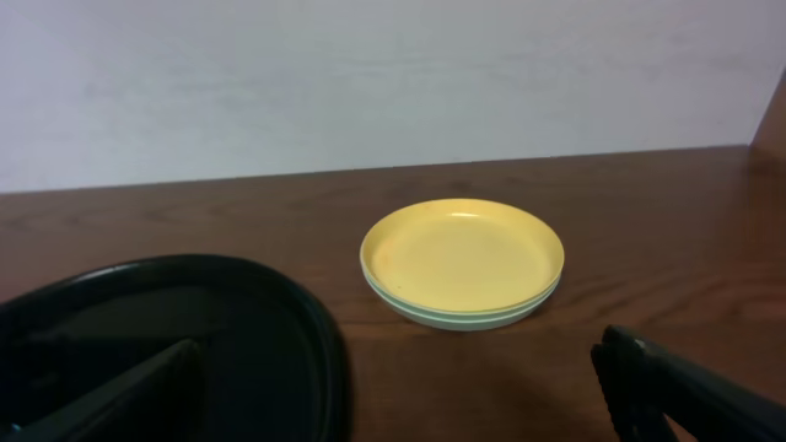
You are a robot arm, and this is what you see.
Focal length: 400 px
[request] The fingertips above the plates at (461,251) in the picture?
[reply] No.
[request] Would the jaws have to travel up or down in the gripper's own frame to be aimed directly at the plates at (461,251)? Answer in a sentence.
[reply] To aim directly at the plates at (461,251), the end effector must shift, in its own frame, down.
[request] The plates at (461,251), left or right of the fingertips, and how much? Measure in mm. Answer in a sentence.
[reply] The lateral shift required before the jaws line up with the plates at (461,251) is 71mm to the right.
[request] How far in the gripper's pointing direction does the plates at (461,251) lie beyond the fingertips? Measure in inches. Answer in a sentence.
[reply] Only counting the approach direction, the plates at (461,251) is forward of the fingertip plane by 11.1in.
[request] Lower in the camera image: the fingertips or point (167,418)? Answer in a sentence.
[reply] In the camera image, point (167,418) appears lower than the fingertips.
